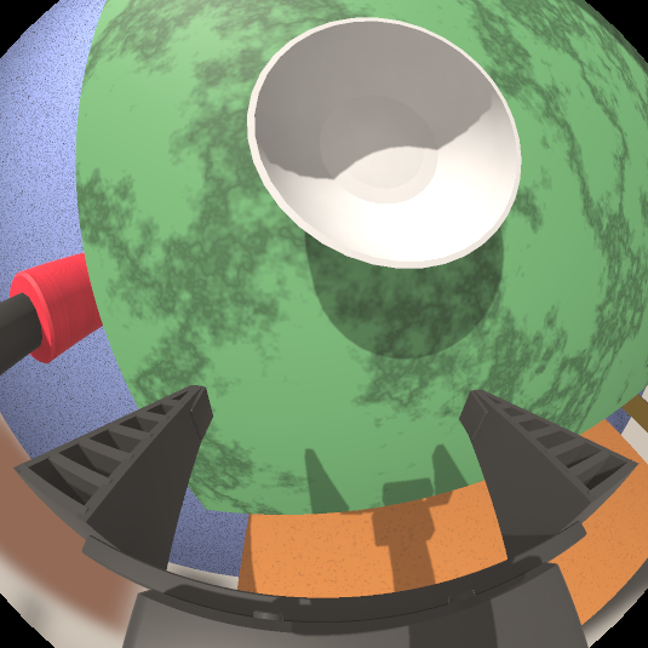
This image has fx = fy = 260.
Would the bowl at (384, 142) be farther from the viewpoint than the spot at (469, 528)?
(A) No (B) Yes

A

Distance, the bowl at (384, 142) to the spot at (474, 508)?
(A) 0.551m (B) 1.024m

A

Let me know the depth of the spot at (304, 291).
(A) 0.148m (B) 0.258m (C) 0.085m

A

Let me know the depth of the spot at (191, 97).
(A) 0.099m (B) 0.056m (C) 0.175m

A

Distance from the spot at (469, 528) to the spot at (172, 198)?
(A) 1.004m (B) 0.582m

B

